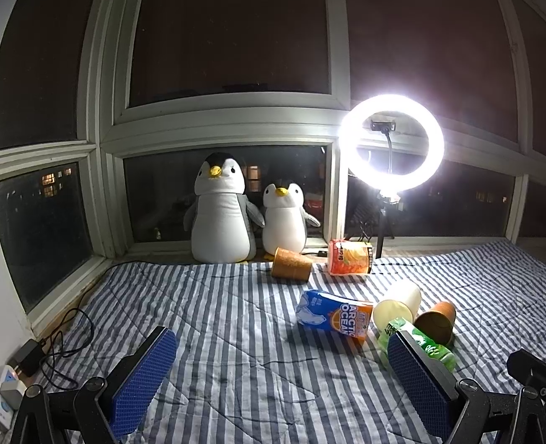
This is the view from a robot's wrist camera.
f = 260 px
Checking the surface at 319,333 against the surface at 108,118, the one with less depth is the surface at 319,333.
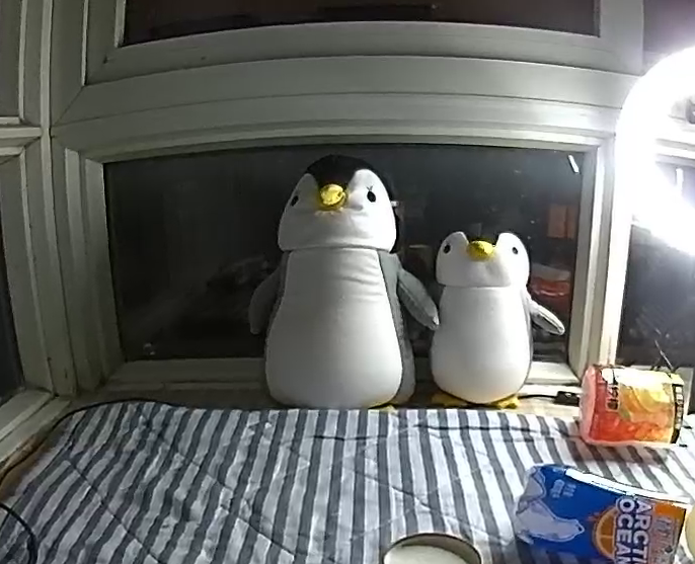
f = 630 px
Checking the surface at 653,543 against the surface at 401,227, the one with less depth is the surface at 653,543.
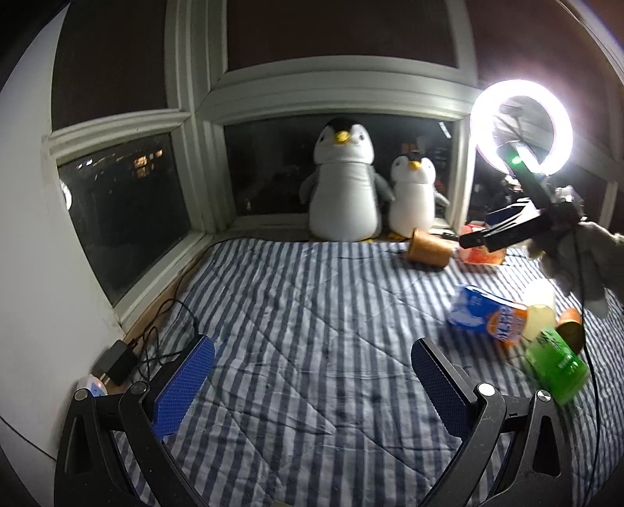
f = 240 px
Checking the surface at 267,127 against the surface at 163,330, the one with less depth is the surface at 163,330.
